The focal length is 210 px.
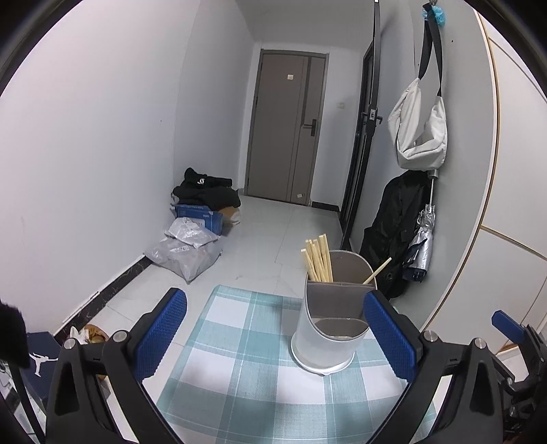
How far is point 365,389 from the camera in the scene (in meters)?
0.251

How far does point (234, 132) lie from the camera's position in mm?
2161

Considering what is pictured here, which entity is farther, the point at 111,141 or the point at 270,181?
the point at 270,181

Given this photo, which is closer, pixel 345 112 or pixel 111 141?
pixel 111 141

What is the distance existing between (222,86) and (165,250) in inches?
60.14

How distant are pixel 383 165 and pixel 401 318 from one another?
114.5 centimetres

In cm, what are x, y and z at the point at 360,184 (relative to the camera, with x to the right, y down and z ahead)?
(46.0, -25.4, 102.4)

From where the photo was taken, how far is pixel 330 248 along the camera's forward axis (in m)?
1.663

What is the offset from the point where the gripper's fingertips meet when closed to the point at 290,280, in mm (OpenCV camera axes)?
(104, 246, 1087)

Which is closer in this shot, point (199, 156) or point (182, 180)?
point (182, 180)

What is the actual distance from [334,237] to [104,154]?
72.10 inches

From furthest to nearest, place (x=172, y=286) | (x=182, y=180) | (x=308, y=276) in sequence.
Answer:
(x=182, y=180), (x=172, y=286), (x=308, y=276)

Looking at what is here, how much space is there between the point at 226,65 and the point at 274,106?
0.895 meters

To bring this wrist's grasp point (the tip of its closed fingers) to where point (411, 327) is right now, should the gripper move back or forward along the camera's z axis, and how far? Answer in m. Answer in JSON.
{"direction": "back", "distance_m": 0.063}

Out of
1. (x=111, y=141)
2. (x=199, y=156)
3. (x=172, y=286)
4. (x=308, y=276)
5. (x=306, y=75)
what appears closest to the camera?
(x=308, y=276)

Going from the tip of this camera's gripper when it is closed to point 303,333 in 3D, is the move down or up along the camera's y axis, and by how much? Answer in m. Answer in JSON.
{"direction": "down", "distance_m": 0.110}

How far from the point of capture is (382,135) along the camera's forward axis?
99.7cm

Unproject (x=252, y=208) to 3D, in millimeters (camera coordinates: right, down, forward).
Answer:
(-228, -269, 2322)

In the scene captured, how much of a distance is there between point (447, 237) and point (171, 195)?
1.470m

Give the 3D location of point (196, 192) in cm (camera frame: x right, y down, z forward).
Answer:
(-48.4, -25.8, 125.0)

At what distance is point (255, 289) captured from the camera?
43.62 inches

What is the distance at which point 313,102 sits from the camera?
2147 mm

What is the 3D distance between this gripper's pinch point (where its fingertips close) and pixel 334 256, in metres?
0.208

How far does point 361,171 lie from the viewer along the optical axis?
0.997 meters

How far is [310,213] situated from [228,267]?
4.675 feet

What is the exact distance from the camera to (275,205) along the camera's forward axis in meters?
2.548

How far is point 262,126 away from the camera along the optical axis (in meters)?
2.388
